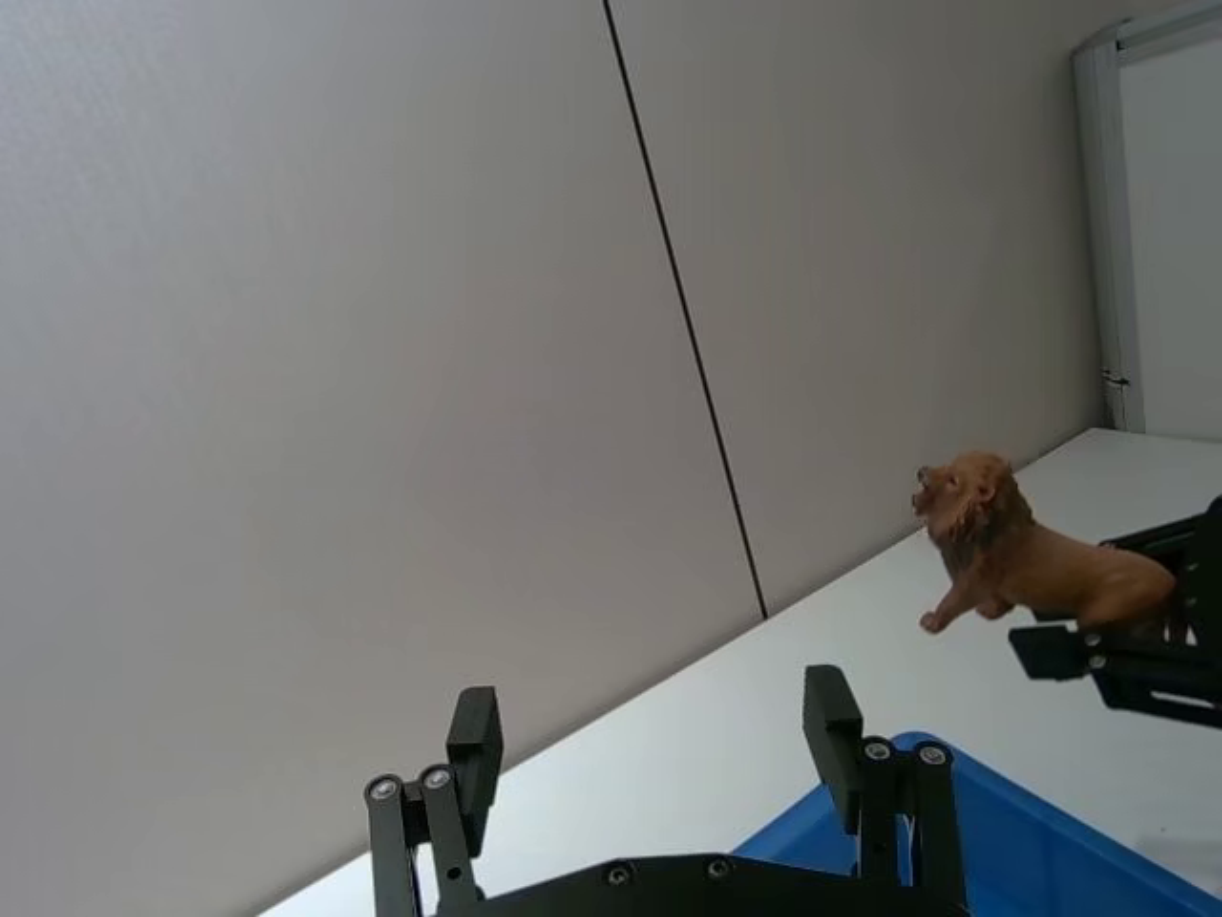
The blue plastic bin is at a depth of 312 mm.
